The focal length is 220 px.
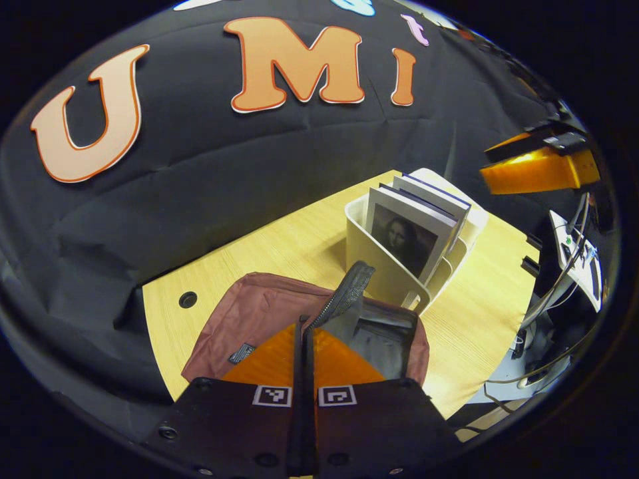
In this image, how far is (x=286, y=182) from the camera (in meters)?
0.563

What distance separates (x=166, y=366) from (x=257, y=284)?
0.348 m

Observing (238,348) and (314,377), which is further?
(238,348)

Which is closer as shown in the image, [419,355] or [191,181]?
[419,355]

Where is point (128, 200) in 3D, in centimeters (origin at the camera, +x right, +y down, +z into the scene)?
(-38.8, -9.7, 30.1)

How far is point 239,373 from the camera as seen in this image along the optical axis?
7.4 centimetres

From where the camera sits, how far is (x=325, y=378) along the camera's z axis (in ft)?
0.248

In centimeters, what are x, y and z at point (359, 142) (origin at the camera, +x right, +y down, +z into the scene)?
(13.9, -35.7, 62.3)

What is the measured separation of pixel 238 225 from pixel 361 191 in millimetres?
469

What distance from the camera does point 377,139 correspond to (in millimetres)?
663

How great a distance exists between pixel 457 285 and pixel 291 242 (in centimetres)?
47.5

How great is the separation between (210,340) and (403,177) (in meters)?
0.486

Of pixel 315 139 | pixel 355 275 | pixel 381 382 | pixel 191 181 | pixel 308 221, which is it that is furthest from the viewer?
pixel 308 221

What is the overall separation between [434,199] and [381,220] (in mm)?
111

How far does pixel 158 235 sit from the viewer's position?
0.414 m

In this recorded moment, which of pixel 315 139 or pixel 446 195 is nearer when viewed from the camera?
pixel 446 195

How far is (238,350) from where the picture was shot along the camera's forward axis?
282 mm

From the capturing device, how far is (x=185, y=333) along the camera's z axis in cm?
39.5

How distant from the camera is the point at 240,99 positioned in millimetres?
309

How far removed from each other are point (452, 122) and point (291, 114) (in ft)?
3.687

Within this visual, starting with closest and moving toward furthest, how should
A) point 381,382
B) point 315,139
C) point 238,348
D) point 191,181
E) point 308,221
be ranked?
point 381,382
point 238,348
point 191,181
point 315,139
point 308,221

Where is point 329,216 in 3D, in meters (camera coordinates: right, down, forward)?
(0.032, -0.084, 0.686)

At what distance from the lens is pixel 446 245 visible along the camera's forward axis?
0.960ft
